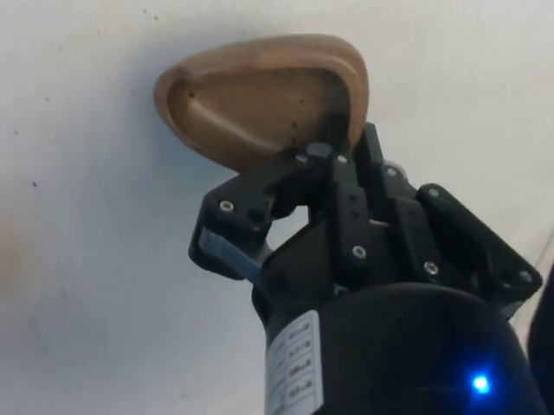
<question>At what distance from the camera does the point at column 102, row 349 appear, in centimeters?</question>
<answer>40.3 cm</answer>
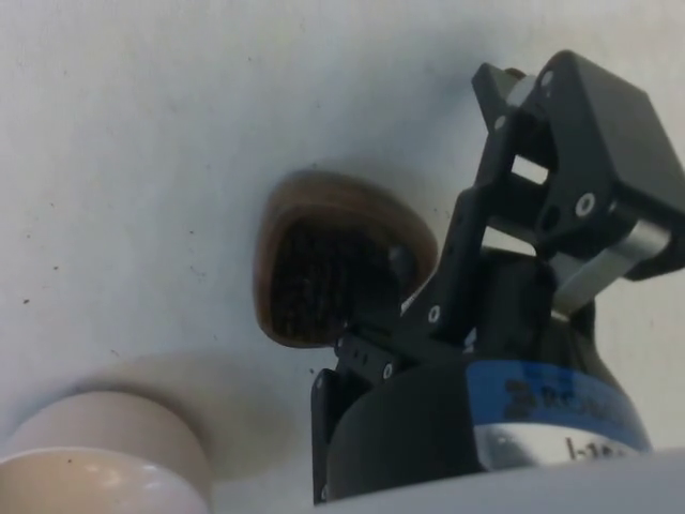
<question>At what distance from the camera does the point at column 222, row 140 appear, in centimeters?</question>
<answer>26.1 cm</answer>
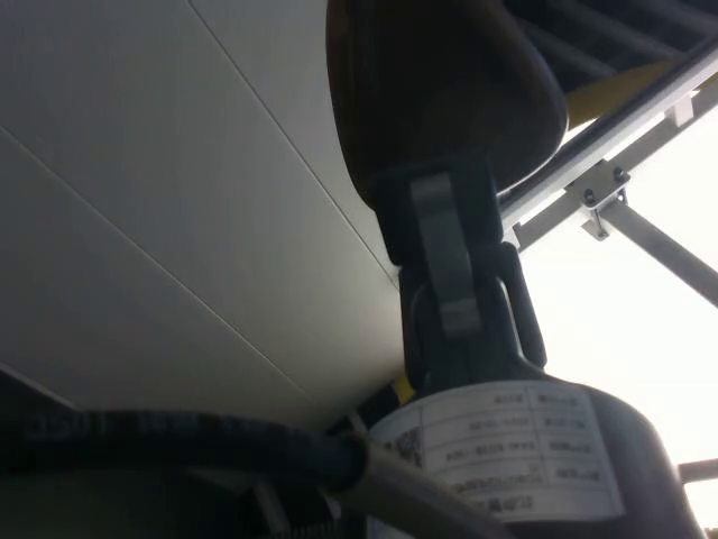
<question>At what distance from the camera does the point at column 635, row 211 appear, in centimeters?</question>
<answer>212.8 cm</answer>
